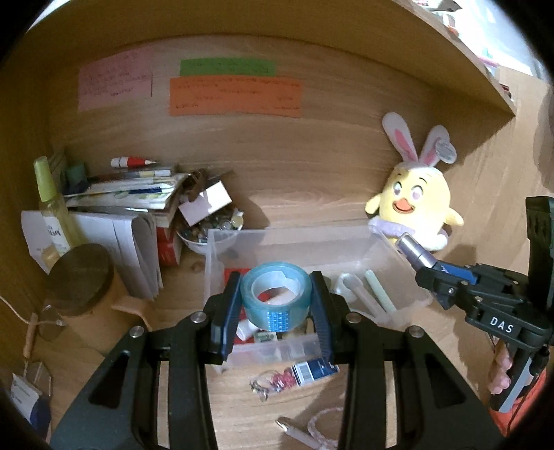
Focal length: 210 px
Comparing how far the spot at (296, 342) and the spot at (293, 366) are from the camera, the farther is the spot at (293, 366).
Of the spot at (327, 319) and the spot at (126, 192), the one with the larger depth is the spot at (126, 192).
As far as I can tell, the spot at (174, 100) is 25.6 cm from the camera.
From the viewpoint of this photo, the spot at (195, 94) is 26.1 cm away.
The spot at (441, 339) lies at roughly 21.6 cm from the camera.
A string stretched from the spot at (126, 192) to the spot at (174, 100) would measure 15.8 cm.
Taking depth into account, the spot at (296, 342) and the spot at (293, 366) are 7.0 cm apart.
